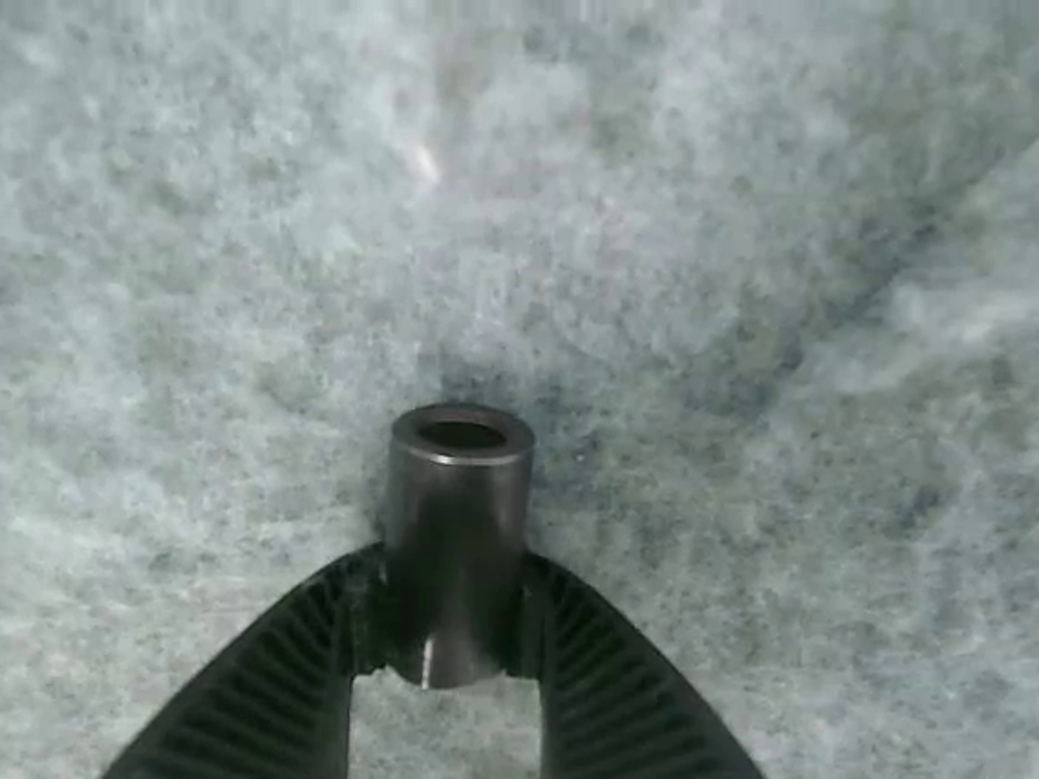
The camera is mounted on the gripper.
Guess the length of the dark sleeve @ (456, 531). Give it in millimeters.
~39 millimeters.
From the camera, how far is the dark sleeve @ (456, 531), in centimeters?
~10.2 centimeters.
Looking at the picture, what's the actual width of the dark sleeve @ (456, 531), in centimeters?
~1.9 centimeters.
